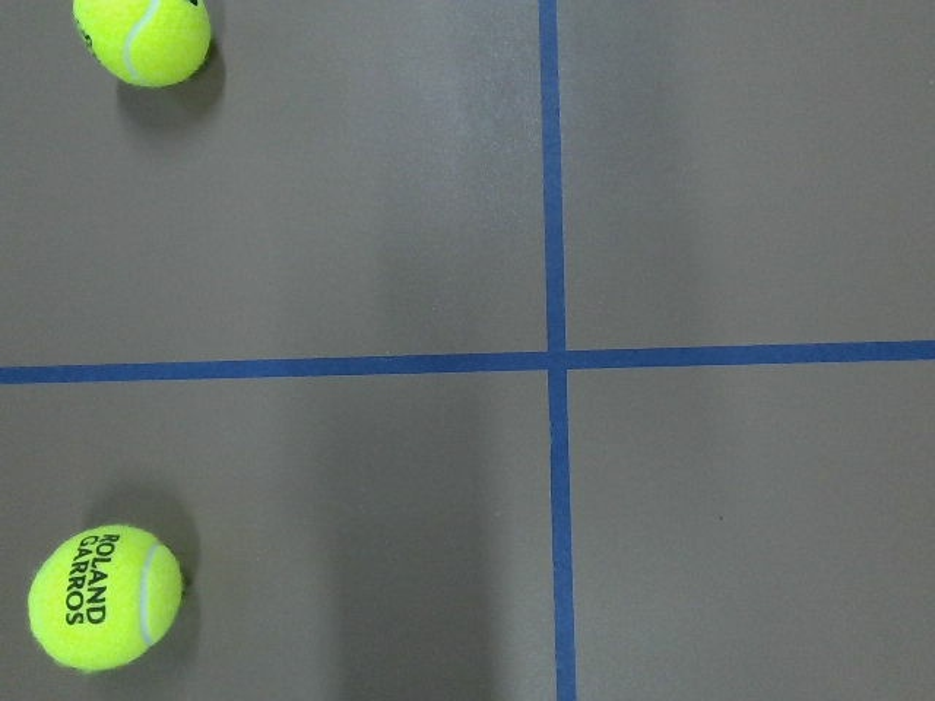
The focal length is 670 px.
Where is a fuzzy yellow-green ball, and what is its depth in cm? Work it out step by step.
Position in the image: (105, 595)
Endpoints: (56, 549), (151, 644)
Span in pixels = √((151 - 56)² + (644 - 549)²) = 134 px
True span ≈ 6.5 cm
Depth = focal length · true span / span in pixels = 670 · 6.5 / 134 = 32.5 cm
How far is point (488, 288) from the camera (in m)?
0.37
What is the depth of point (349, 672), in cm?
36.2
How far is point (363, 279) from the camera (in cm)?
38.2
